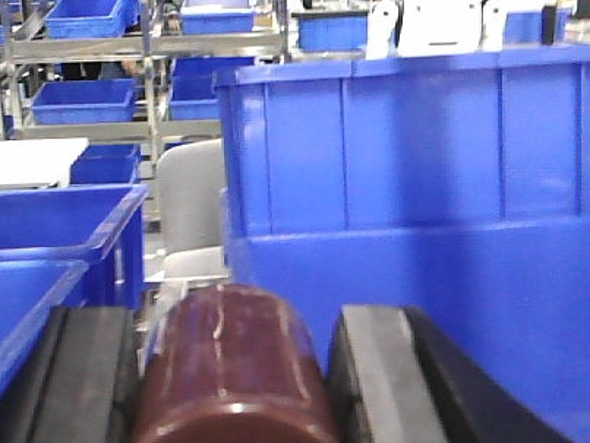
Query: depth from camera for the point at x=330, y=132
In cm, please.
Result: 61.2 cm or so.
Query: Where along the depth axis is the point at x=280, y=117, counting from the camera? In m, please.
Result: Roughly 0.605 m.
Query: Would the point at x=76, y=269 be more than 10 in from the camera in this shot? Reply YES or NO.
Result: YES
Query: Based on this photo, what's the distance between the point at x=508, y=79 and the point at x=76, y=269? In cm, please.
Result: Approximately 38.4 cm.
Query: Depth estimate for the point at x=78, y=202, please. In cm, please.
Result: 101.1 cm.
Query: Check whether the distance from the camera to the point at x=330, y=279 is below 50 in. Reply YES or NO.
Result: YES
